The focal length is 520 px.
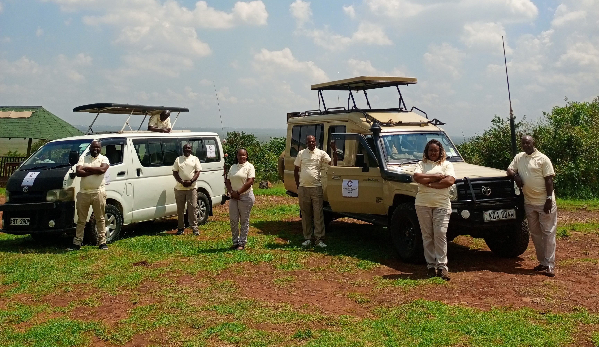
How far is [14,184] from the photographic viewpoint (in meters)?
8.67

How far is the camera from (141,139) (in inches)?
393

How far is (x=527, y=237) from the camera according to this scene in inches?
295

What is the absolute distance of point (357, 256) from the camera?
7945 millimetres

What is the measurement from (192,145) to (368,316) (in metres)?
6.83

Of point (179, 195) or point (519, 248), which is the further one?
point (179, 195)

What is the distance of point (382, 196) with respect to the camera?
8.00 m

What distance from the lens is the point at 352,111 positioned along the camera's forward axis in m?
9.62

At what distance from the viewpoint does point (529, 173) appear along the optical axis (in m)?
6.85

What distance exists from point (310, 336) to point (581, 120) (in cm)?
2014

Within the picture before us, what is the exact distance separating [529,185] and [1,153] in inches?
2637

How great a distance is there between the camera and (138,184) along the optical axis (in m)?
9.73

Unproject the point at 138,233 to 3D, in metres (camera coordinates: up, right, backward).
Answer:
(-1.23, -3.29, -10.61)

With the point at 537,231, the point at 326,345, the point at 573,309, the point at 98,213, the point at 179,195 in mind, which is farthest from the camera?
the point at 179,195

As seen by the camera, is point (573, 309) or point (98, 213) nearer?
point (573, 309)

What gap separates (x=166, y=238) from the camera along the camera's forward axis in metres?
9.62

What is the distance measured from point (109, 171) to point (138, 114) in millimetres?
2454

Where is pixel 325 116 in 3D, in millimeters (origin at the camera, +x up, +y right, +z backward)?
(1126, 513, -10227)

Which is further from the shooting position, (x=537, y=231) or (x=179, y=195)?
(x=179, y=195)

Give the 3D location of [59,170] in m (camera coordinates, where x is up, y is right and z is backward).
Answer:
(0.05, -4.01, -8.66)

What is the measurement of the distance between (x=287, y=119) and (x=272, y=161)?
49.7 ft

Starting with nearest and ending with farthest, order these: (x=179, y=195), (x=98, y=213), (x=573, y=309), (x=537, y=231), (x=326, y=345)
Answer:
(x=326, y=345)
(x=573, y=309)
(x=537, y=231)
(x=98, y=213)
(x=179, y=195)

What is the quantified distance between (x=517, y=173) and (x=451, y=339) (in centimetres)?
331
